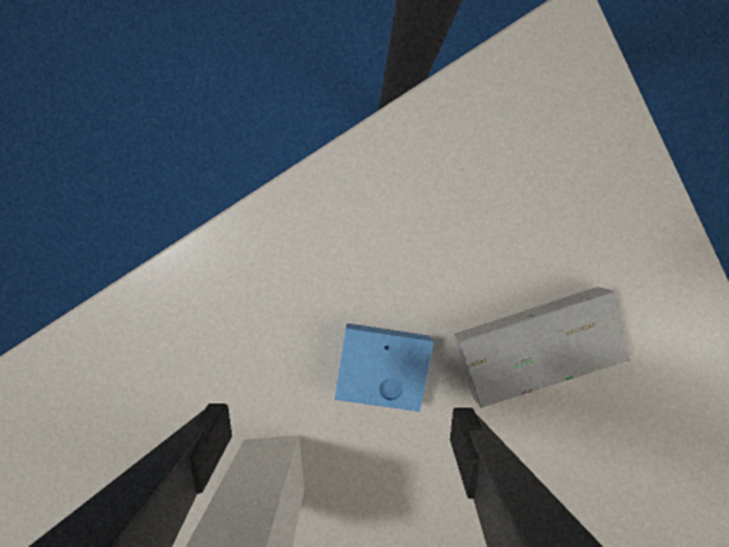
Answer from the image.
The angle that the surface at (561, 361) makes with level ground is 0°.
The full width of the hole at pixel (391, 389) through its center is 1.8 centimeters.
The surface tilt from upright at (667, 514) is 90°.
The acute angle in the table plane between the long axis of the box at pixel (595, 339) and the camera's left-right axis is 19°.
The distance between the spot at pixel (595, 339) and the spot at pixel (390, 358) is 15.1 centimeters.
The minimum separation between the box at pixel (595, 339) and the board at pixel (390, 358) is 1.8 centimeters.
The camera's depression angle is 82°.
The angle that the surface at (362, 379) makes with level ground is 0°.
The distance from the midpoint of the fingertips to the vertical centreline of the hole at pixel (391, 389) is 5.1 centimeters.
